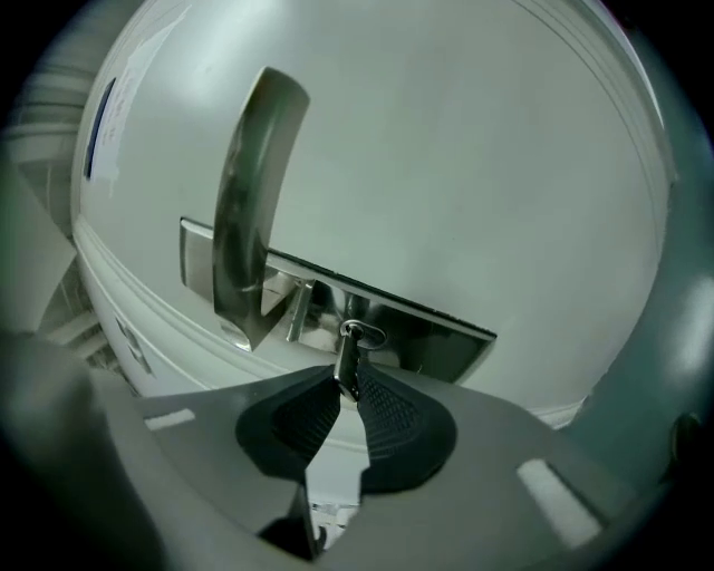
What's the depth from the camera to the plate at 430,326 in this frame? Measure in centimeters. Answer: 12.9 cm
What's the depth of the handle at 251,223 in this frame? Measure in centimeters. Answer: 6.2 cm
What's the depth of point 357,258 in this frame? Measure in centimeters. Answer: 12.2 cm
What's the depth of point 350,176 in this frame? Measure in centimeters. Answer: 10.3 cm
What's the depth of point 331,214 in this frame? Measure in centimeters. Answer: 11.3 cm
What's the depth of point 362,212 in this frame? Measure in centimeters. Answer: 11.1 cm
